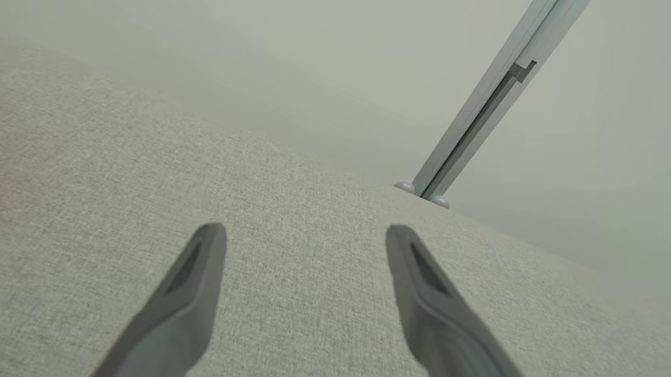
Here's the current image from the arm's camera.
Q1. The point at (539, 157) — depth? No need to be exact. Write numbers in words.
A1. seventy-three centimetres

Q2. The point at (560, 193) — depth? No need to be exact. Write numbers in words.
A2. seventy-six centimetres

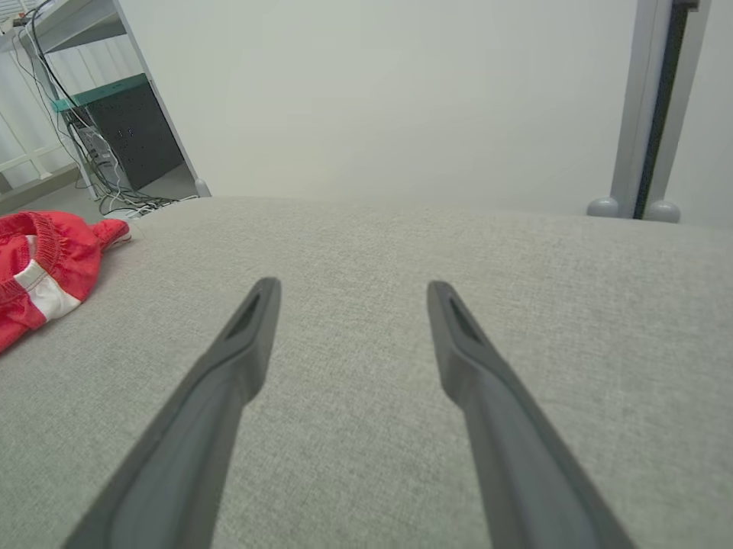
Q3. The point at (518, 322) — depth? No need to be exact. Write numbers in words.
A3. twenty-one centimetres

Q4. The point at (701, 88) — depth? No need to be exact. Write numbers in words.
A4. forty-two centimetres

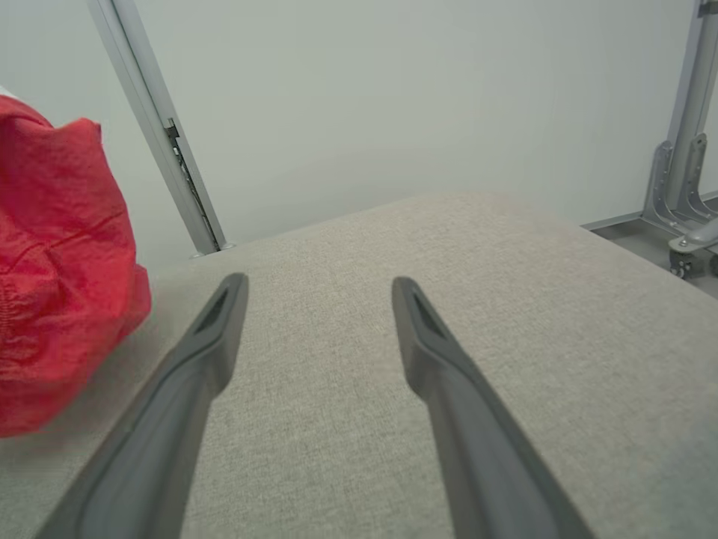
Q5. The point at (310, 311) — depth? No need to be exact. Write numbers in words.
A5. thirty centimetres

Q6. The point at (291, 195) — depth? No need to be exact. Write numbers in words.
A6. seventy-two centimetres

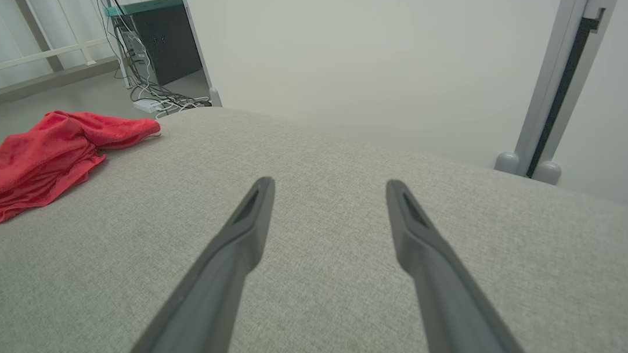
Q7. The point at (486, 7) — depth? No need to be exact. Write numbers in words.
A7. forty-five centimetres

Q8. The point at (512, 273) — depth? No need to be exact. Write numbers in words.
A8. nineteen centimetres

